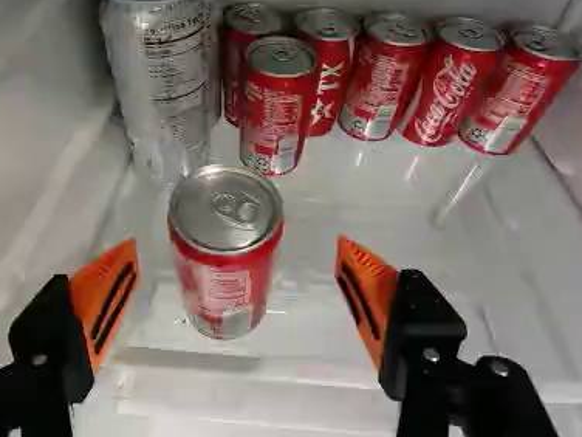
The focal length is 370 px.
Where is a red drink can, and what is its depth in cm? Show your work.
Position in the image: (223, 267)
Edges: (172, 252), (276, 252)
Span in the image = 276 - 172 = 104 px
True span ≈ 4.9 cm
Distance = focal length * true span / span in the image = 370 * 4.9 / 104 = 17.4 cm
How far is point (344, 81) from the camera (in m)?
0.318
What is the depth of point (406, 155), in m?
0.399
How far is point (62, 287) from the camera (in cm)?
13.3
